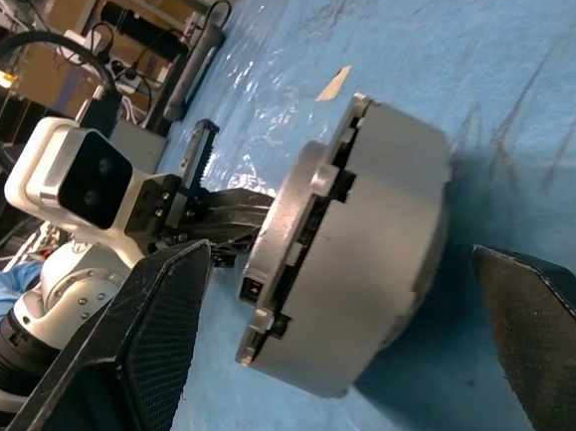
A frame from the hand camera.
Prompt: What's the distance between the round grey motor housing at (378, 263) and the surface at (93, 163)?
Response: Just about 160 mm.

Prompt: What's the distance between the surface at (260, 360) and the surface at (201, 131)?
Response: Just about 158 mm.

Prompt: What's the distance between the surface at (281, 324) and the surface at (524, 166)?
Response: Just about 90 mm.

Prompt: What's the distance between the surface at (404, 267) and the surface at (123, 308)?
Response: Just about 60 mm.

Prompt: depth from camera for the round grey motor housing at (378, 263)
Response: The depth is 89 mm.

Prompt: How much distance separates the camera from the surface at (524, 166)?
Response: I'd say 120 mm.

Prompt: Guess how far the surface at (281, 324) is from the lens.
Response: Depth: 99 mm.

